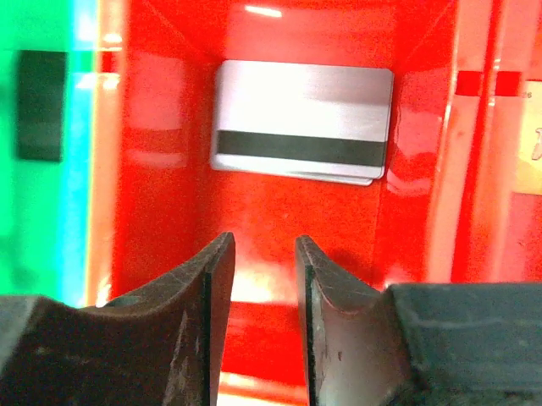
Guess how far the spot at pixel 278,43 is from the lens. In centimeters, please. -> About 14.7 centimeters
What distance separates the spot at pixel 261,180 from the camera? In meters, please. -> About 0.180 meters
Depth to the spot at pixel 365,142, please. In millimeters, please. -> About 167 millimeters
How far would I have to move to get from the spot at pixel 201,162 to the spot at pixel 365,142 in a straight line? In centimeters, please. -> About 8.5 centimeters
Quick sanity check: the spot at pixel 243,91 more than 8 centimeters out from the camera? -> Yep
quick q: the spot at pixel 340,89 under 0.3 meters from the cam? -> Yep
